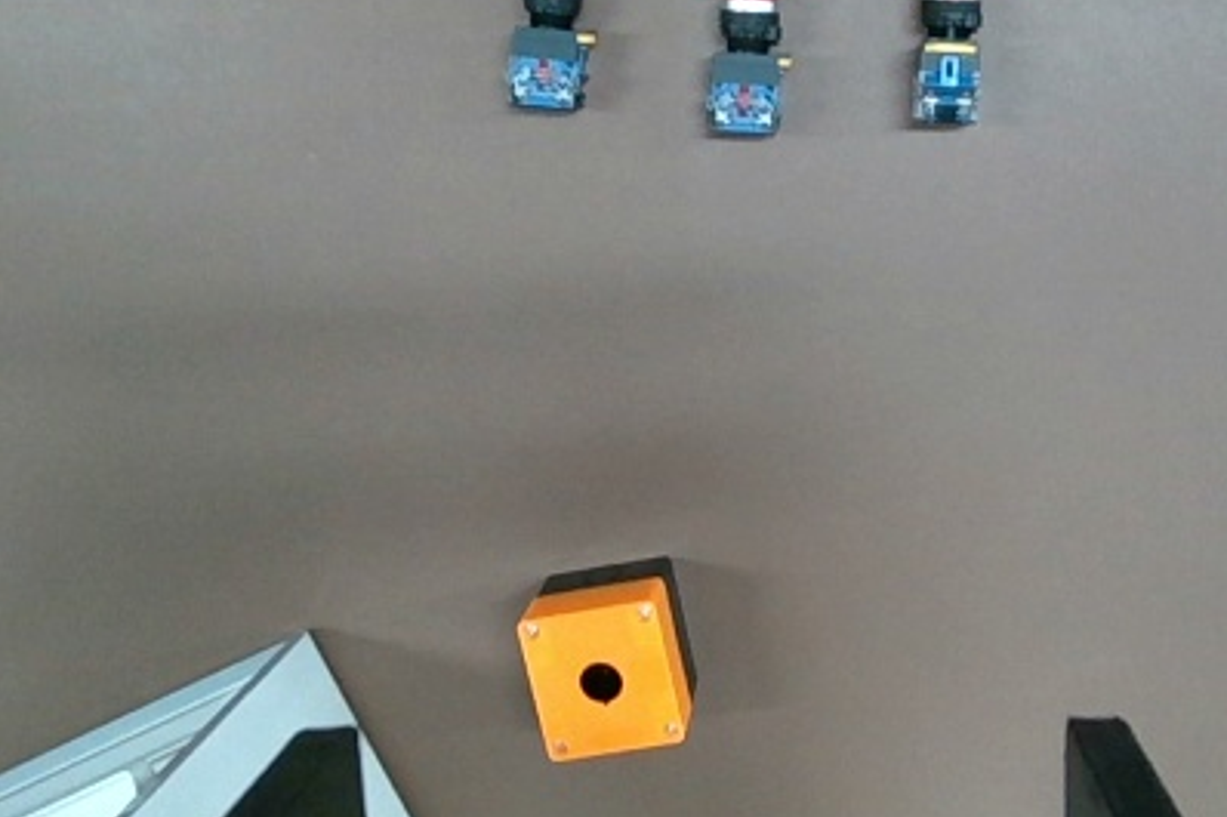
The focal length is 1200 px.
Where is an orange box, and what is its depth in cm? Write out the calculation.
Pixel: (605, 642)
Edges: (528, 675), (686, 647)
Size in pixels = √((686 - 528)² + (675 - 647)²) = 160 px
Actual size ≈ 8.1 cm
Depth = focal length · actual size / size in pixels = 1200 · 8.1 / 160 = 60.8 cm
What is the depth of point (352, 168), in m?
0.63
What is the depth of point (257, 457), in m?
0.66
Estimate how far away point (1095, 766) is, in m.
0.14
